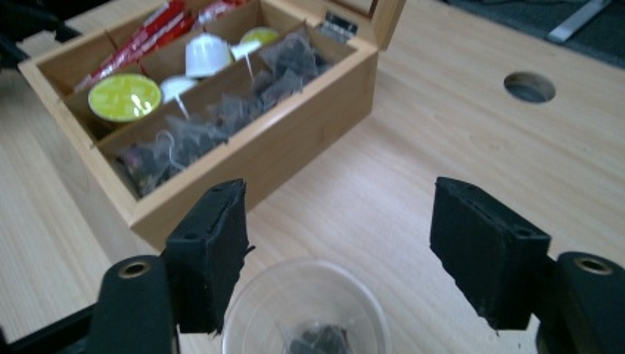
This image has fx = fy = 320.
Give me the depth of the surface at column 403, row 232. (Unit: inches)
Roughly 10.0 in

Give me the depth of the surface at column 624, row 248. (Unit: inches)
Roughly 9.3 in

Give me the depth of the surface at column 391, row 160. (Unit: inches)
Roughly 11.6 in

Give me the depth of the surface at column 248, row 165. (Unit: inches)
Roughly 9.3 in

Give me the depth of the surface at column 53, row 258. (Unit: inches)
Roughly 10.3 in

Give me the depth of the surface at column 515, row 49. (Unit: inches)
Roughly 14.6 in

